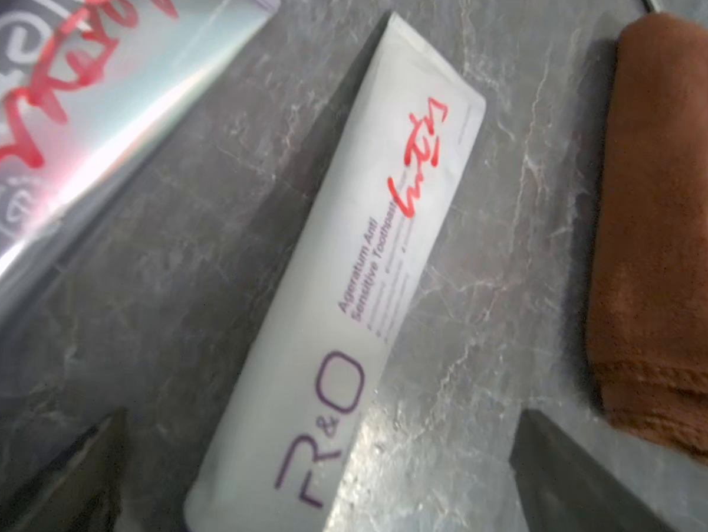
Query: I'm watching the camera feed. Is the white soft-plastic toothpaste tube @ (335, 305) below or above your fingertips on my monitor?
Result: above
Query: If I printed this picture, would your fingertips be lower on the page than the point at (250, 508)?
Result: no
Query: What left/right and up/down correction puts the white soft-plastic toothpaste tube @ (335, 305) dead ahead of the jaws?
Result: right: 0.005m / up: 0.025m
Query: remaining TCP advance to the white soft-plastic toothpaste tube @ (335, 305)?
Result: about 0.018m
